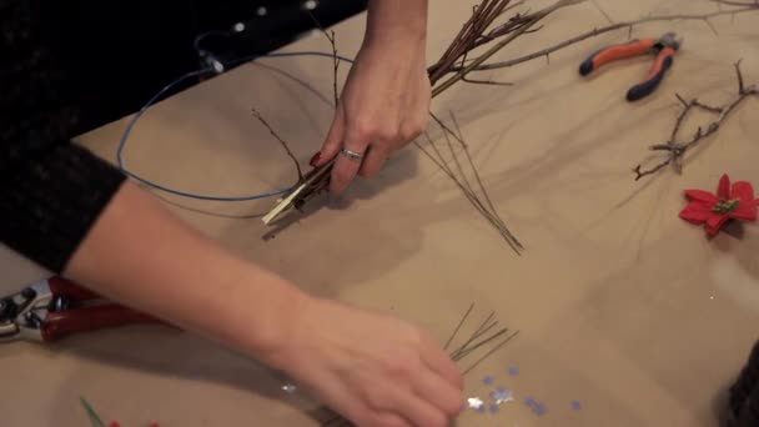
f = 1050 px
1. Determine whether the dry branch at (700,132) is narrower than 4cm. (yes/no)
No
